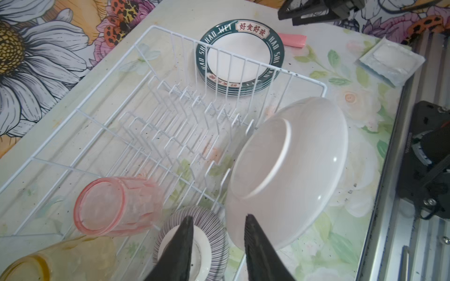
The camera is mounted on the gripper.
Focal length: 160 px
[INFO] the ribbed bowl at pixel (207, 215) separation from fingertips (cm): 15
[INFO] the dish rack at pixel (156, 116) lateral side relative to the gripper: left
[INFO] forward gap from the gripper tips along the tool axis to the dish rack at pixel (156, 116) (cm): 29
